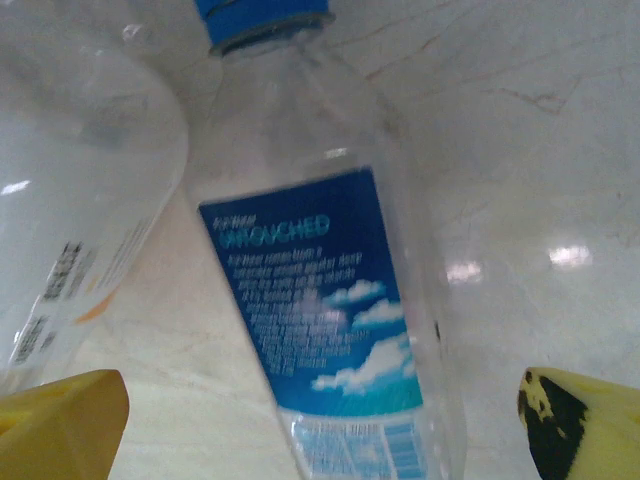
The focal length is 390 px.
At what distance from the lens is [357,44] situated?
0.115 meters

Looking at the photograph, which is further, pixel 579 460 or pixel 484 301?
pixel 484 301

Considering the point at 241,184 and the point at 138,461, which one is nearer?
the point at 241,184

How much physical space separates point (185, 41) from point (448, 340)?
139mm

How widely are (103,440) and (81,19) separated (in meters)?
0.135

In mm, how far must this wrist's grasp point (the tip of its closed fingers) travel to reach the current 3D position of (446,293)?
66

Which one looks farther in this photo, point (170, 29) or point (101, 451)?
point (170, 29)

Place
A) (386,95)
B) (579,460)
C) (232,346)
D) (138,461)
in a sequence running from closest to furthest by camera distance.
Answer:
1. (579,460)
2. (386,95)
3. (232,346)
4. (138,461)

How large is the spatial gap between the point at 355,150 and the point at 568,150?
0.241ft

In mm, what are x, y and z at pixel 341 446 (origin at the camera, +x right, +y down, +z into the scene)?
(7, 55, 105)

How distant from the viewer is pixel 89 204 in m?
0.095

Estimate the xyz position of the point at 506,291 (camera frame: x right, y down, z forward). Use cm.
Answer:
(6.5, 1.7, 13.2)

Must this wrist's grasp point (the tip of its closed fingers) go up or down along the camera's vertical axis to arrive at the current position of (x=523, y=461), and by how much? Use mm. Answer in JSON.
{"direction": "down", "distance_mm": 55}

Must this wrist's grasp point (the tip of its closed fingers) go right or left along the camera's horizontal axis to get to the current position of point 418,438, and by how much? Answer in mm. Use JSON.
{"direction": "right", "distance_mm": 24}

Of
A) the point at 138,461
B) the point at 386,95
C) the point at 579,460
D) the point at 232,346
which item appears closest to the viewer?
the point at 579,460

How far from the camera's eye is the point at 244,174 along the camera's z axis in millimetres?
82

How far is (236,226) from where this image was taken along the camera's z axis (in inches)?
3.34

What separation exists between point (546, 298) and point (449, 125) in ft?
0.217

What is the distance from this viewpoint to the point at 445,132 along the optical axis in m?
0.118

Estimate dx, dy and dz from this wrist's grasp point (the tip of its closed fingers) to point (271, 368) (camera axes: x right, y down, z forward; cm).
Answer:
(-1.3, -0.3, 0.8)

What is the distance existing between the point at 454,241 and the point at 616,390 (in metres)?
0.063

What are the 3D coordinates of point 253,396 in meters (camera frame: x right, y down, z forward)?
(-0.030, 0.074, 0.187)

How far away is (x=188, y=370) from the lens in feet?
0.632

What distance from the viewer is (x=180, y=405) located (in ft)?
0.676

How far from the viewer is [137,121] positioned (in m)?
0.106

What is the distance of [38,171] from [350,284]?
7.3cm

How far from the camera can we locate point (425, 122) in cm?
11.8
